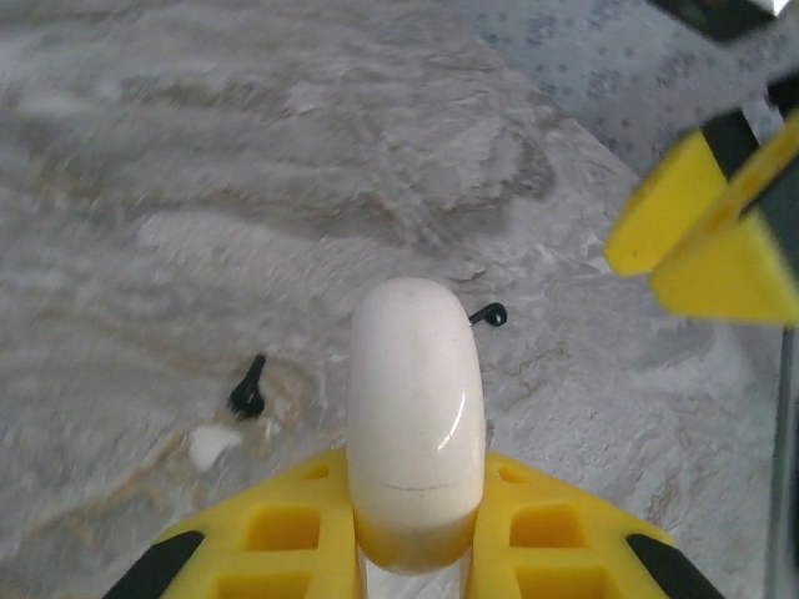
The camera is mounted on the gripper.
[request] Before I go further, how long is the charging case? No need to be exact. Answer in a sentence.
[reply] It's about 4 centimetres long.
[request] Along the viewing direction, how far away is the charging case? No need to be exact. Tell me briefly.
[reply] Around 7 centimetres.
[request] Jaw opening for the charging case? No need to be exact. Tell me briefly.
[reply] 2 centimetres
